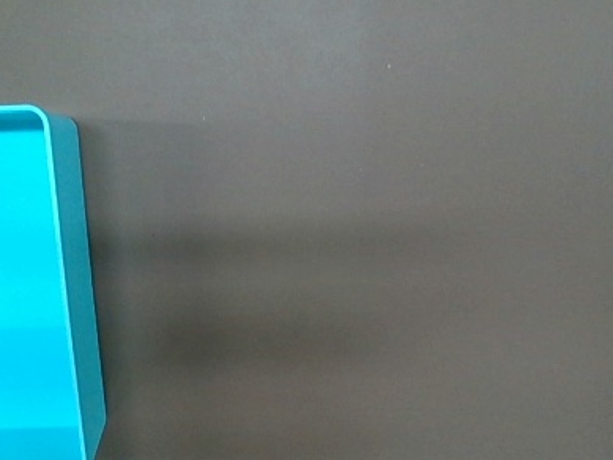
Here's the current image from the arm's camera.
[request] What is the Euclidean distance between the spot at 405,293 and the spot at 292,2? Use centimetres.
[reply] 27.9 centimetres
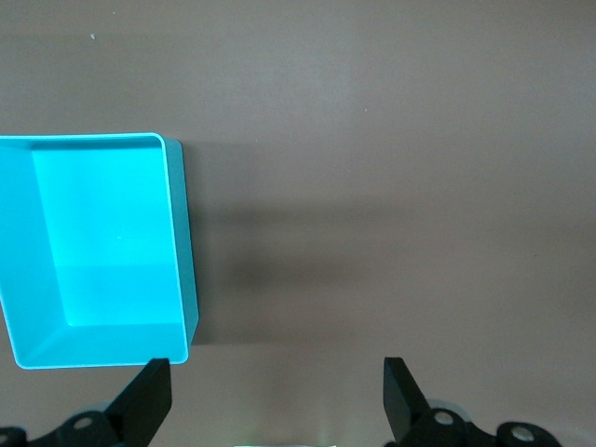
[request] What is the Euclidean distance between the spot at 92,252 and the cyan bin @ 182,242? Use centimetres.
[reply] 17.5 centimetres
